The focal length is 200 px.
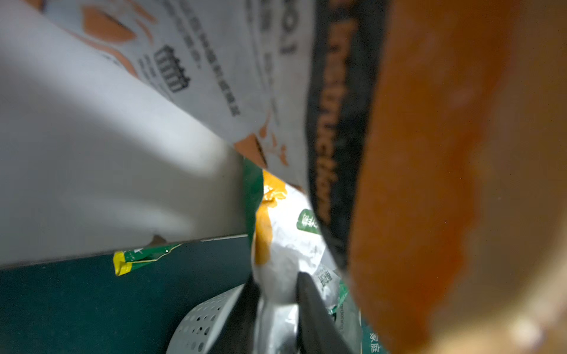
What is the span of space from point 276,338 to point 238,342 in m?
0.03

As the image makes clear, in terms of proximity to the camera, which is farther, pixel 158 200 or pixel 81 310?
pixel 81 310

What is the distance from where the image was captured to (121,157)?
65 mm

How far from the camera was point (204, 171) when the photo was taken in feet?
0.31

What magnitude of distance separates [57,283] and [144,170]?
0.18 m

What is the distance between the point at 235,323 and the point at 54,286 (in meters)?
0.19

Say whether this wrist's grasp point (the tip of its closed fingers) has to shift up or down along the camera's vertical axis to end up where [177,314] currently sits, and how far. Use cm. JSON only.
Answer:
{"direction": "down", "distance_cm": 10.9}

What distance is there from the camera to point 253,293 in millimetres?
73

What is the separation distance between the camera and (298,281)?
3.44 inches

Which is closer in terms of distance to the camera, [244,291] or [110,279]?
[244,291]

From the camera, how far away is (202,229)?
88 mm

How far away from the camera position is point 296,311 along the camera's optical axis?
0.255 ft

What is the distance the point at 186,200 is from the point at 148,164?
20 millimetres

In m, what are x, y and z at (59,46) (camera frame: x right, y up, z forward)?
(-0.063, 0.033, 0.056)

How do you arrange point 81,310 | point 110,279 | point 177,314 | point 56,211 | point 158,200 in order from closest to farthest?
point 56,211 → point 158,200 → point 81,310 → point 110,279 → point 177,314

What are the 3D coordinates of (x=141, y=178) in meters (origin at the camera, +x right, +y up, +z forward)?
(-0.049, -0.002, 0.069)

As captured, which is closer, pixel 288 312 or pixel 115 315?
pixel 288 312

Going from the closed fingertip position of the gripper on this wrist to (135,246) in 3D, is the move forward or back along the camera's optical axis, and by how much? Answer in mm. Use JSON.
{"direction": "back", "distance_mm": 31}

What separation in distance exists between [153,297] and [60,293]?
0.08 metres

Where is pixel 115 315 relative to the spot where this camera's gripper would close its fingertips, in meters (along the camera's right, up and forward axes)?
(-0.154, -0.076, 0.090)

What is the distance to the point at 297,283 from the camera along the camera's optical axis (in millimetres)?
88

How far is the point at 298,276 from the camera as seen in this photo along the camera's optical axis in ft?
0.29

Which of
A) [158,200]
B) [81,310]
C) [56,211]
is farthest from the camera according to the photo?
[81,310]

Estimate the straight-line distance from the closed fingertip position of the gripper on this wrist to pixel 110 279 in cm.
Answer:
19.1

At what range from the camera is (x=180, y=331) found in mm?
216

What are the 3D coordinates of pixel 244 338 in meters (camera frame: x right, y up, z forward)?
(-0.010, -0.044, 0.056)
